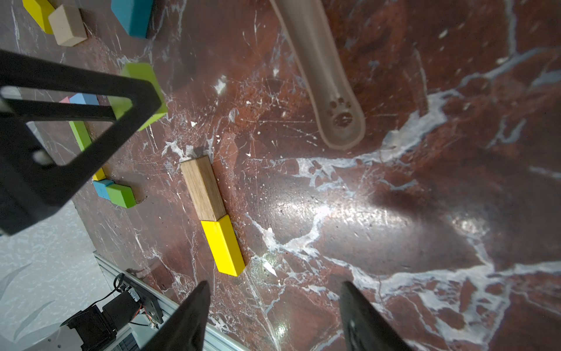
- how long is the yellow block at pixel (223, 244) actually, not in the image
(in centimetres) Reply in plain English.
- close to 6.0cm
- Work out how far the wood block at pixel (202, 190) is from the camera's viewpoint. (in centimetres) Reply in plain English.
- Looks like 18.9cm.
- Please compute the straight-line distance between the wood block at pixel (202, 190) and the yellow block at pixel (223, 244). (in centimetres) Reply in plain English.
- Roughly 5.6cm.
